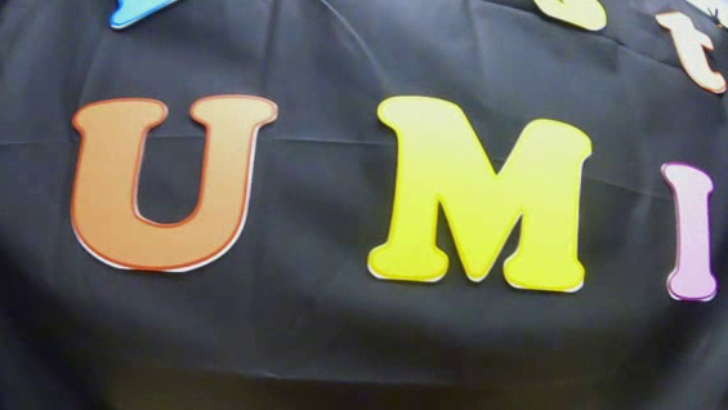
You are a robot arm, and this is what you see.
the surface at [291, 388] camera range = 0.56 m.
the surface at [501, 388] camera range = 0.59 m.
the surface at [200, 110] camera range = 0.61 m.
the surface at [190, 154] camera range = 0.59 m.
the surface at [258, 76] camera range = 0.63 m.
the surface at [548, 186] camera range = 0.64 m.
